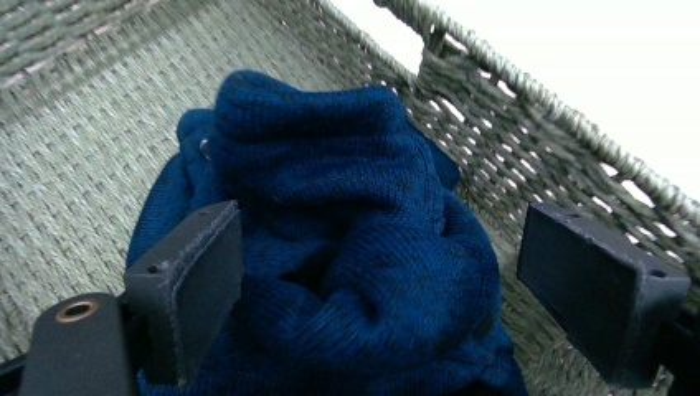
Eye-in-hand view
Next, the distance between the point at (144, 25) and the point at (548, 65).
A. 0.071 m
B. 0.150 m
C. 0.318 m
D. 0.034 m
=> C
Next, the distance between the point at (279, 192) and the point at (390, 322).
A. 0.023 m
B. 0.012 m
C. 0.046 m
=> C
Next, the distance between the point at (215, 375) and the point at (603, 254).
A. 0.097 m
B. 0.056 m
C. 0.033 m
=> A
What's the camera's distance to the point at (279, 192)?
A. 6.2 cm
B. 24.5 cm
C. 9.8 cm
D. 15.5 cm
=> C
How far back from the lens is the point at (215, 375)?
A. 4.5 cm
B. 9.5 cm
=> B
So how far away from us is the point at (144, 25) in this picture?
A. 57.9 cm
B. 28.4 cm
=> B
